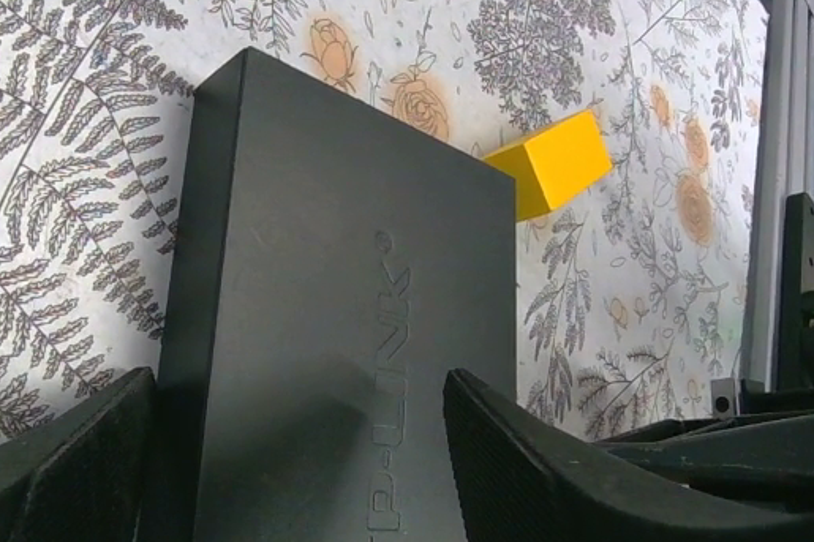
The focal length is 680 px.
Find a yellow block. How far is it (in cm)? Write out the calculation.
Location: (557, 160)
Endpoints: (536, 133), (569, 199)
Size in pixels = √((569 − 536)² + (199 − 133)²) = 74 px
Physical size ≈ 2.6 cm
Distance = focal length × physical size ÷ size in pixels = 680 × 2.6 ÷ 74 = 23.9 cm
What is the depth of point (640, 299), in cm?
30.0
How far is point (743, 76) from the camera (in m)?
0.427
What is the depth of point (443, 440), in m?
0.171
